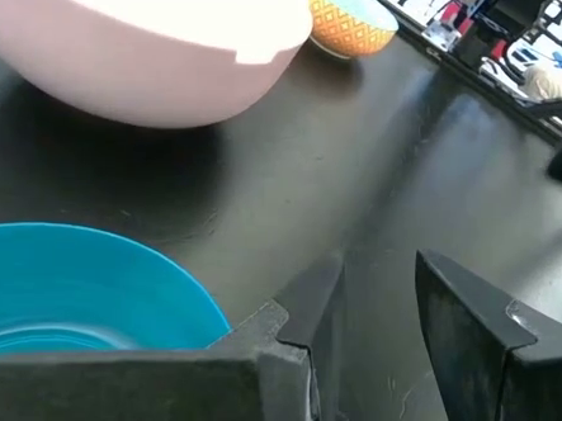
the small teal bowl near (47, 287) offset from gripper (L/R):
left: 12.6 cm
jaw tip to the pale pink bowl near (151, 42) distance:
14.6 cm
the small teal bowl near (47, 287) along-axis distance ahead of gripper:
4.1 cm
